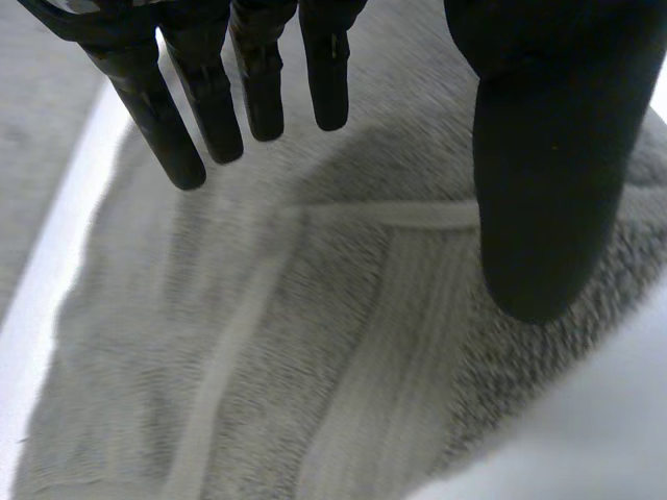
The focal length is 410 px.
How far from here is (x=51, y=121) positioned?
2.044 ft

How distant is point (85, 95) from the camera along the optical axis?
67.7 centimetres

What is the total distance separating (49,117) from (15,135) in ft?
0.20

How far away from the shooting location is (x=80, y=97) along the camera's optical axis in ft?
2.20

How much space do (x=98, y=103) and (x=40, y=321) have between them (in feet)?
1.30

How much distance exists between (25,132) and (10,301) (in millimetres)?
249

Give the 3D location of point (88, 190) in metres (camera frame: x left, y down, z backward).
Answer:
(0.325, -0.084, -0.535)

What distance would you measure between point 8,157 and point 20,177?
0.097ft

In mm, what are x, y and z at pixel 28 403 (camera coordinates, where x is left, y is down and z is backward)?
(295, 145, -391)

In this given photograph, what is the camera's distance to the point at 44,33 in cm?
64.8

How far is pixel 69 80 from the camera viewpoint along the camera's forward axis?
2.170ft

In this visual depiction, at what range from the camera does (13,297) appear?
0.53 meters

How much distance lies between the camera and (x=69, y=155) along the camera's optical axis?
2.071 ft

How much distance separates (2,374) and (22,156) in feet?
1.02

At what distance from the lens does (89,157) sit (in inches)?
23.18

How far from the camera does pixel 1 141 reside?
0.56 metres

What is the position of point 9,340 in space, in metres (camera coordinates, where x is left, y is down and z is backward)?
(0.386, 0.103, -0.482)

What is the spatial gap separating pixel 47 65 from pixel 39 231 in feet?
0.91
